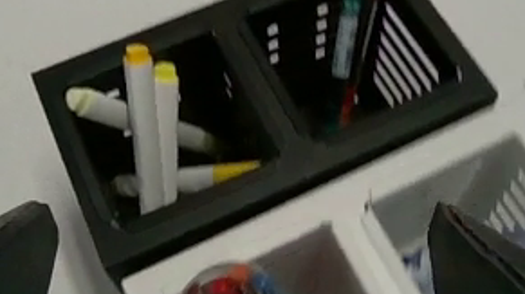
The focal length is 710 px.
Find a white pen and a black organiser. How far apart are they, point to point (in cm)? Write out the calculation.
White pen: pixel (87, 105), depth ≈ 32.1 cm
Black organiser: pixel (248, 53), depth ≈ 33.0 cm
Difference across the image ≈ 7.7 cm
Depth difference = 33.0 − 32.1 = 0.9 cm
Straight-line distance = √(difference across the image² + depth difference²) = √(7.7² + 0.9²) = 7.8 cm
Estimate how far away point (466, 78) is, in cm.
31.9
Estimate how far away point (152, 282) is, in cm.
27.9
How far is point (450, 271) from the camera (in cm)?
13.8
